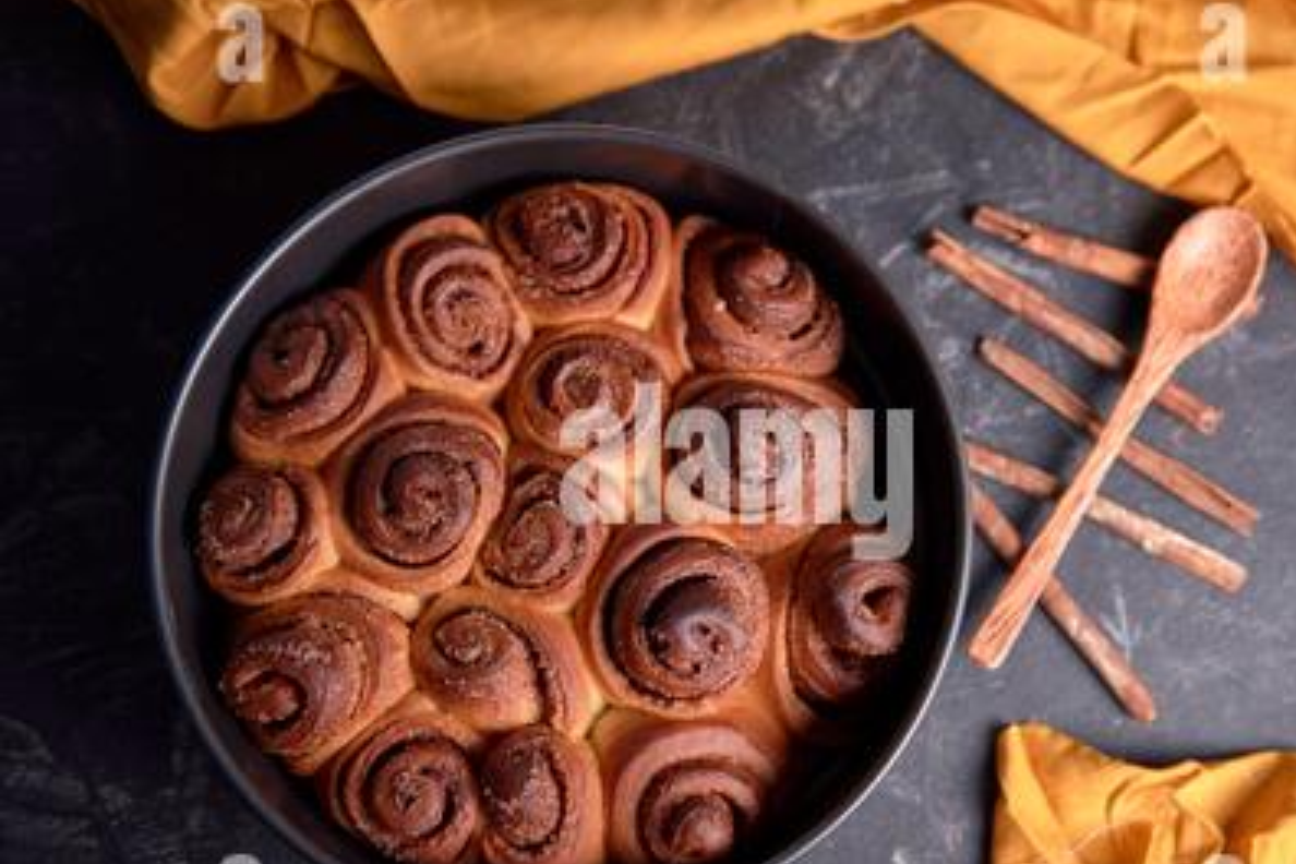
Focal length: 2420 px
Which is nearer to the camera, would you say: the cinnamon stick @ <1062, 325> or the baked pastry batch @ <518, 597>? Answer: baked pastry batch
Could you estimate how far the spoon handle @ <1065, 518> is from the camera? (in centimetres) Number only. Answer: 82.9
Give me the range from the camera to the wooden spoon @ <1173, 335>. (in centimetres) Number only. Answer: 84.4
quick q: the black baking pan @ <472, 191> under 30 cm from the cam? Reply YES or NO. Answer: NO
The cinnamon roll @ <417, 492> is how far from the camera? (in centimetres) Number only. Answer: 69.5
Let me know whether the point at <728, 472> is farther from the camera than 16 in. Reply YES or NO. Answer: YES
